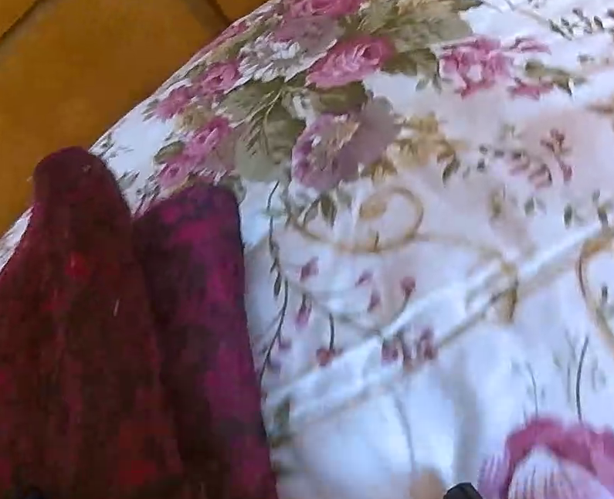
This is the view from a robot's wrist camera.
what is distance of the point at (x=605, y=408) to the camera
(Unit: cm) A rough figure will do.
11 centimeters
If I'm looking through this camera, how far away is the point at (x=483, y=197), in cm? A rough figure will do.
17 centimeters
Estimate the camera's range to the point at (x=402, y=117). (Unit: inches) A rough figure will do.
9 inches
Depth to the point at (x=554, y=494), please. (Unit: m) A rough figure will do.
0.10 meters
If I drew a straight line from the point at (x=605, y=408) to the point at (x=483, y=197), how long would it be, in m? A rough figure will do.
0.09 meters
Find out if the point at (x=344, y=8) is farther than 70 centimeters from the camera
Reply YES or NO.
NO
